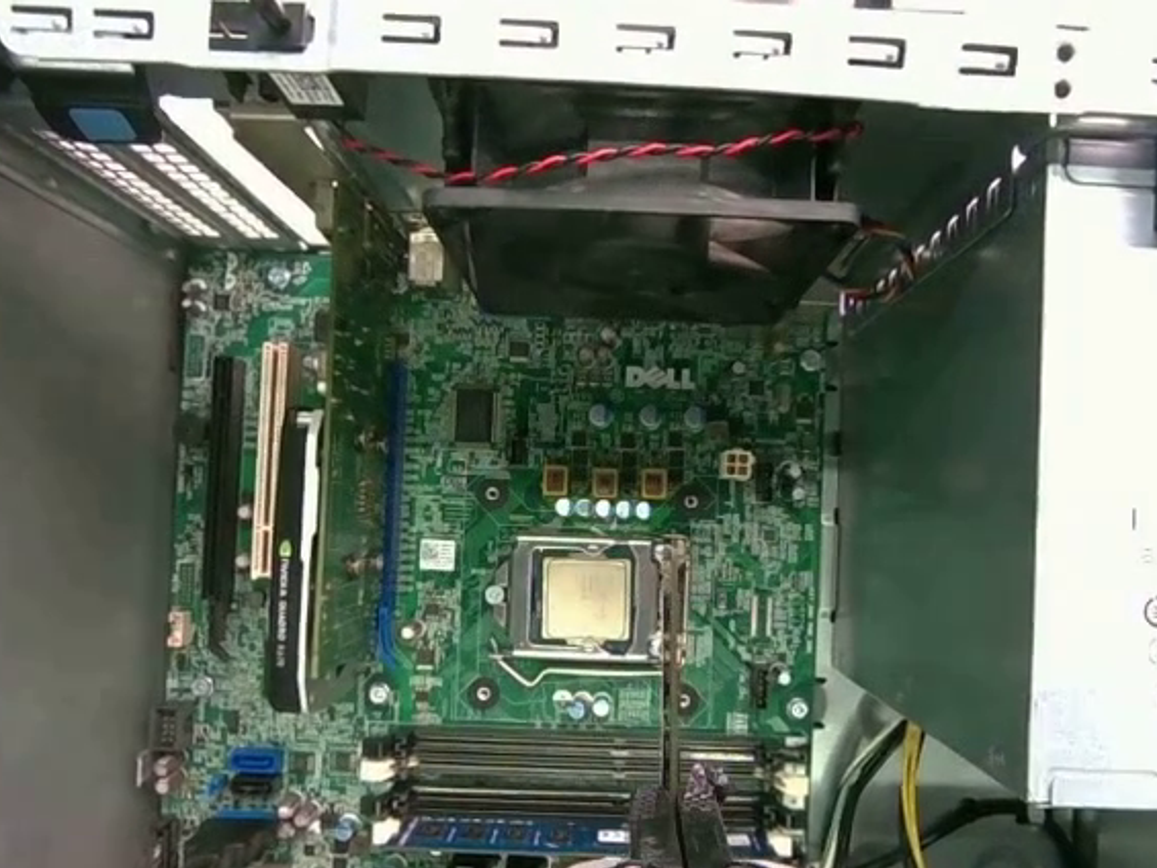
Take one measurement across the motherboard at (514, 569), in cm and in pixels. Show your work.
Physical span ≈ 24.2 cm
Opposite edges: (174, 540), (815, 596)
Apparent span = √((815 - 174)² + (596 - 540)²) = 643 px
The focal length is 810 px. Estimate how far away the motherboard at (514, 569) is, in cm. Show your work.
Distance from the camera = focal length × physical span / apparent span = 810 × 24.2 / 643 = 30.5 cm
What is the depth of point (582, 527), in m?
0.303
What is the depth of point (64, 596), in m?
0.248
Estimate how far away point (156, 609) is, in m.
0.296
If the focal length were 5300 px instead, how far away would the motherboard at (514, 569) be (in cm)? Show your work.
Distance from the camera = focal length × physical span / apparent span = 5300 × 24.2 / 643 = 199.5 cm
